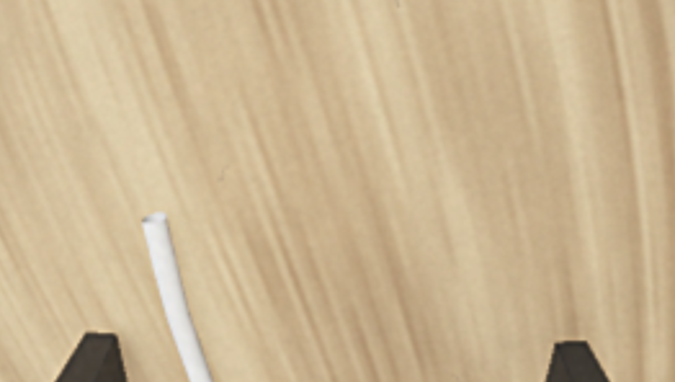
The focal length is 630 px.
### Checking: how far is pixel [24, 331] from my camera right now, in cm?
Approximately 15.1 cm.

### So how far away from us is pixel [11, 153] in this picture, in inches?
Approximately 5.2 in.

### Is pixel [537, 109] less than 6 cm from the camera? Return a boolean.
False

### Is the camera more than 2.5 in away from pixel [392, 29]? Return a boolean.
True

